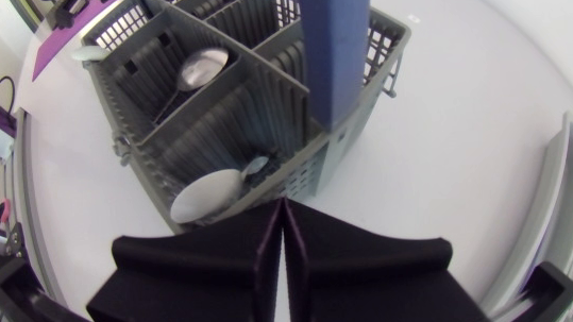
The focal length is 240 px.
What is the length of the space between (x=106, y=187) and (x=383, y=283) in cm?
27.7

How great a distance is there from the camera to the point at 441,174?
19.3 cm

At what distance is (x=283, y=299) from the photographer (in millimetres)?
168

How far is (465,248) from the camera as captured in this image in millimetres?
165

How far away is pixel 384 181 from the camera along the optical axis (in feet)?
0.646

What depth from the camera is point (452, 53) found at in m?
0.246

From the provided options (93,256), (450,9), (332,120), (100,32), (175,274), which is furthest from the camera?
(450,9)

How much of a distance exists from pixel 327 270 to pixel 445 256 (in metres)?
0.027

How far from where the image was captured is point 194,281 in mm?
42

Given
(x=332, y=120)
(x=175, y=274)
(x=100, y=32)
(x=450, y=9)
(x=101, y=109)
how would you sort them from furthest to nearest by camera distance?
(x=450, y=9) > (x=101, y=109) > (x=100, y=32) > (x=332, y=120) > (x=175, y=274)

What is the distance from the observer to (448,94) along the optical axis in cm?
22.4

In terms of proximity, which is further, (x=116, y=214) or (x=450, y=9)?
(x=450, y=9)

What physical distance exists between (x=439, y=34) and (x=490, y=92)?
11.2 centimetres

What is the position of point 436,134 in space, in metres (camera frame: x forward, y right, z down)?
(0.208, 0.150, -0.024)

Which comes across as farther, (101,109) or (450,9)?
(450,9)

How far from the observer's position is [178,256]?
0.042 metres

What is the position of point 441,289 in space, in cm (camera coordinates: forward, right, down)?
(3.7, 3.2, 2.8)

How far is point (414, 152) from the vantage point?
204 millimetres

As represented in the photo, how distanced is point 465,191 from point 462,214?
0.073 feet

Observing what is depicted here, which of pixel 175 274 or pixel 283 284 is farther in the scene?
pixel 283 284

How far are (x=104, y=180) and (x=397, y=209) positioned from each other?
0.982 feet

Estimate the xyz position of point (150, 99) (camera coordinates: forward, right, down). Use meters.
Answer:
(0.200, -0.131, -0.057)

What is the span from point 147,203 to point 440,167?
0.923 ft
